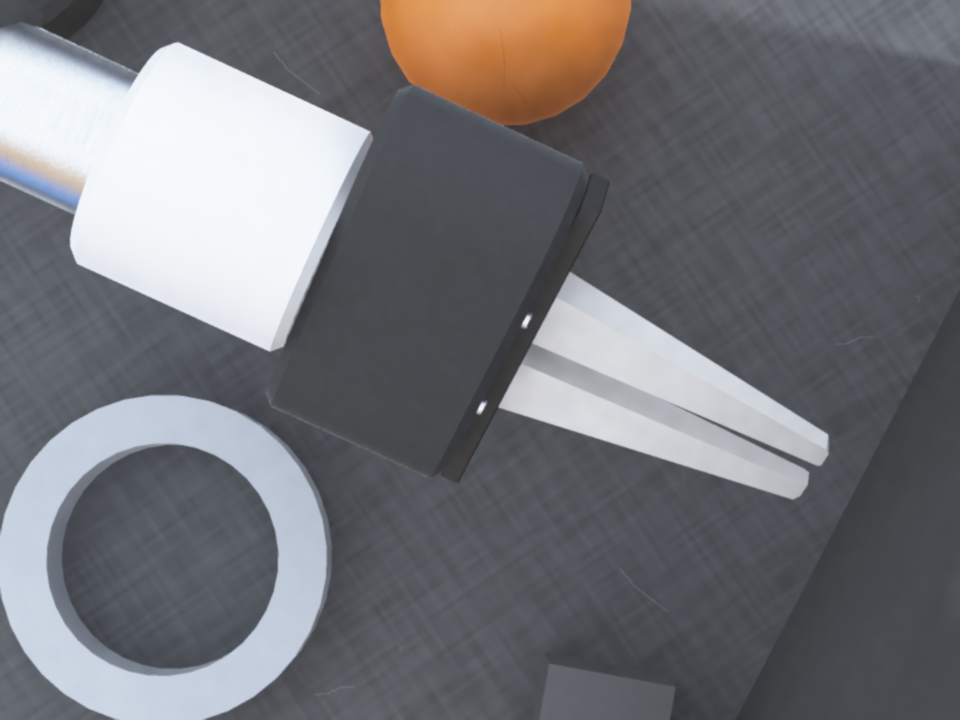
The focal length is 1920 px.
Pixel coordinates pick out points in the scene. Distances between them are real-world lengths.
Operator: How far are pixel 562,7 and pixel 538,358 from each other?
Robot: A string stretched from pixel 562,7 to pixel 538,358 would measure 4.4 in.
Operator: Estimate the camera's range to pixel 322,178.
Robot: Pixel 322,178 sits 20.7 in from the camera.
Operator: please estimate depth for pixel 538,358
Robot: The distance between the lens and pixel 538,358 is 22.2 in.
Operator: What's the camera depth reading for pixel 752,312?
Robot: The picture puts pixel 752,312 at a depth of 26.0 in.
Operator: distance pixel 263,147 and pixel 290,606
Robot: The Euclidean distance from pixel 263,147 to pixel 290,606 measures 6.8 in.
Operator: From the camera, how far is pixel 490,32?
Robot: From the viewpoint of this photo, pixel 490,32 is 23.3 in away.
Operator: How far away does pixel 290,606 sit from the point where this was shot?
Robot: Along the camera's viewing axis, pixel 290,606 is 24.7 in out.
